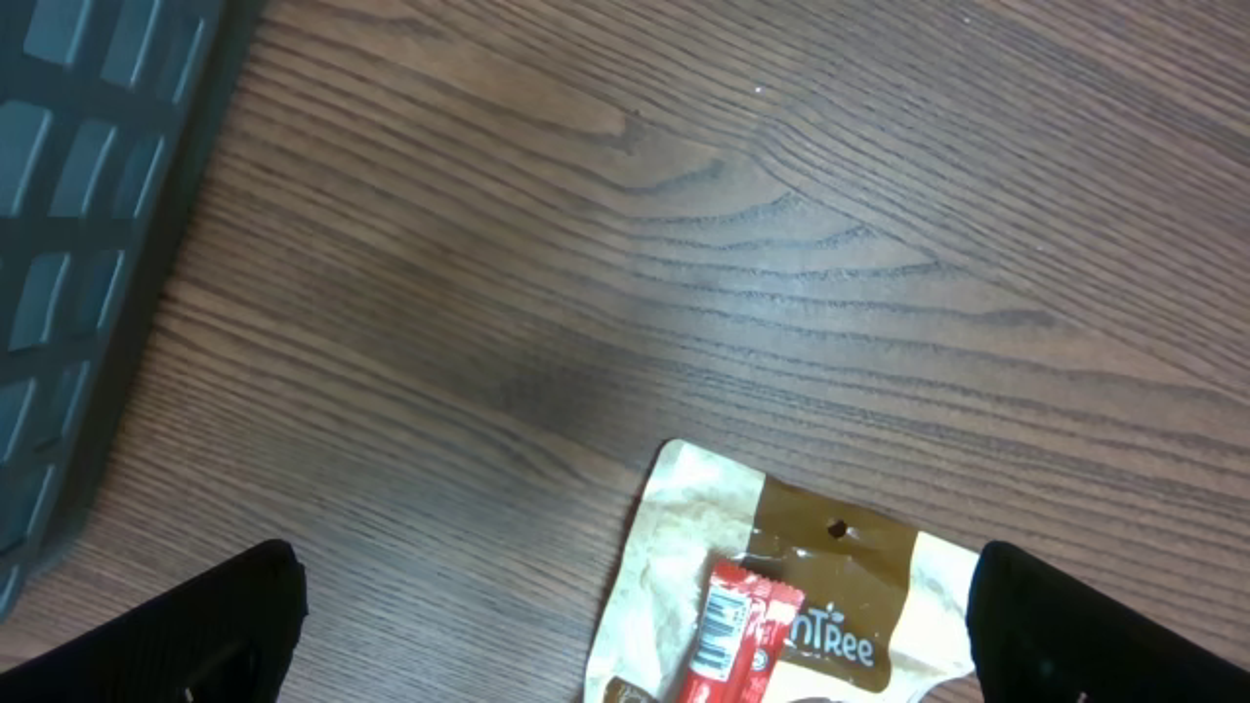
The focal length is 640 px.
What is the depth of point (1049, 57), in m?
0.238
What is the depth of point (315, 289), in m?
0.240
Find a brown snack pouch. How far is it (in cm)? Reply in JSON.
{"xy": [883, 577], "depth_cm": 25.6}
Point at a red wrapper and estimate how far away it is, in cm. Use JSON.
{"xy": [752, 604], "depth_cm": 23.0}
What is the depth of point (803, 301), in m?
0.248
